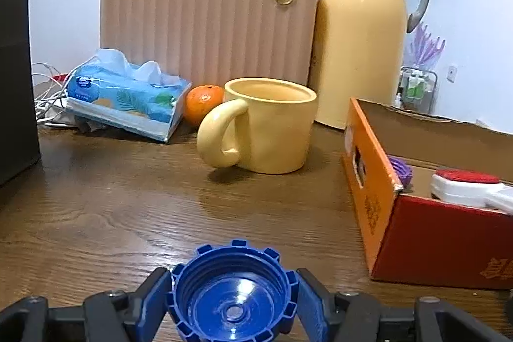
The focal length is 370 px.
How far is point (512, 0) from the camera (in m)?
1.055
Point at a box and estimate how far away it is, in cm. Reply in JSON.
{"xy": [420, 239], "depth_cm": 21.4}
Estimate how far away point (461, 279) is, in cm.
22.6
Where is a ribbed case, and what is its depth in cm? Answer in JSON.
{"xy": [203, 12], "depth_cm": 45.1}
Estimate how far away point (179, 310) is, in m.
0.132
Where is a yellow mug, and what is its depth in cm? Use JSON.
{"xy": [260, 128], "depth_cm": 34.6}
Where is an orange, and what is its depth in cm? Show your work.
Pixel: (205, 96)
Edge pixels: (185, 117), (216, 86)
Size in the image = sqrt((216 - 185)^2 + (117 - 86)^2) = 44 px
True size: about 5.6 cm
Depth = focal length * true size / size in the image = 370 * 5.6 / 44 = 47.1 cm
